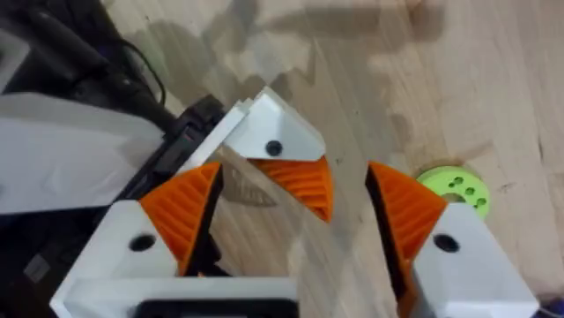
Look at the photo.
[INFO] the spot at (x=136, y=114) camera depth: 0.193 meters
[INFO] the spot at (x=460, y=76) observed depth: 0.331 meters
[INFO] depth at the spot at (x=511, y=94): 0.331 meters
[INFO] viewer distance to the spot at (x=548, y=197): 0.368 meters
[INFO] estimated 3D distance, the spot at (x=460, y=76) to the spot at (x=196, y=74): 0.281 meters
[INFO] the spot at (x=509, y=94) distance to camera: 0.332 meters
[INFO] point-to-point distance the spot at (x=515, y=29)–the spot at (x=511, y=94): 0.063 meters
